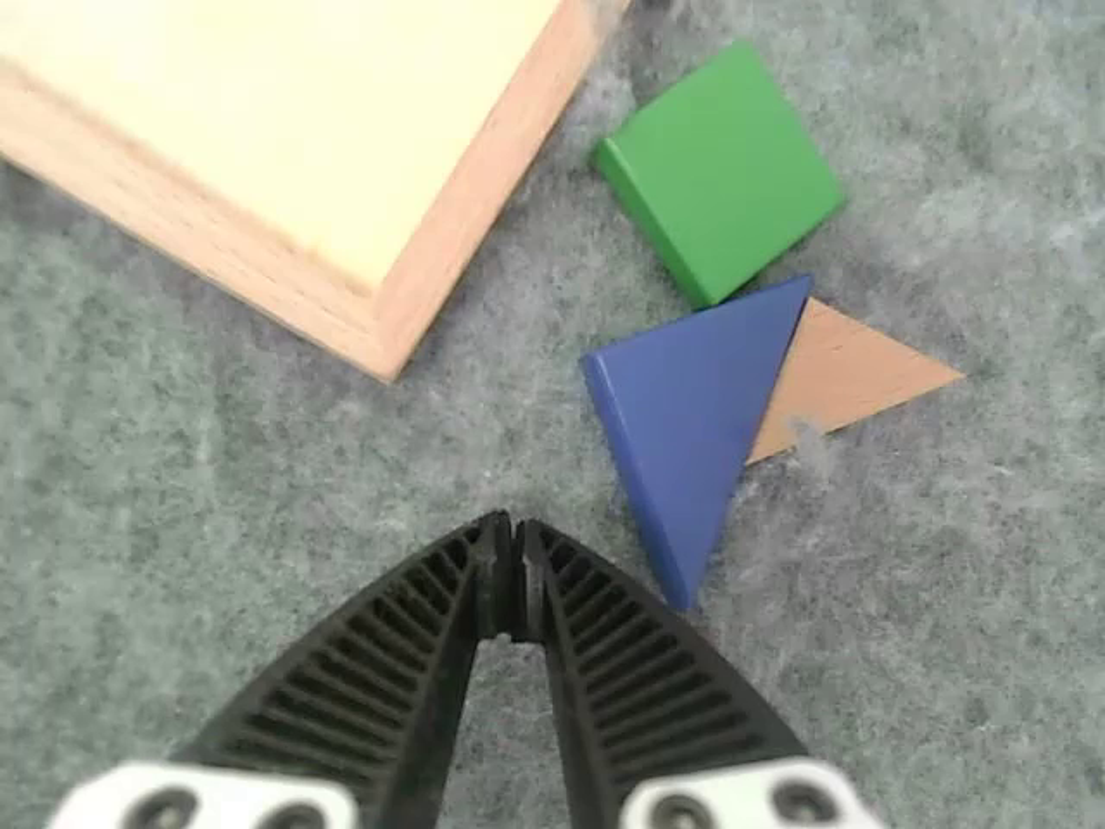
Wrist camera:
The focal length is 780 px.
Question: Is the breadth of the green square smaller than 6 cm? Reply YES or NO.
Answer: YES

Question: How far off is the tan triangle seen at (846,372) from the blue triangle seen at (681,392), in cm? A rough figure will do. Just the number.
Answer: 3

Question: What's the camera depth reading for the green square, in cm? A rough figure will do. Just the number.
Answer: 14

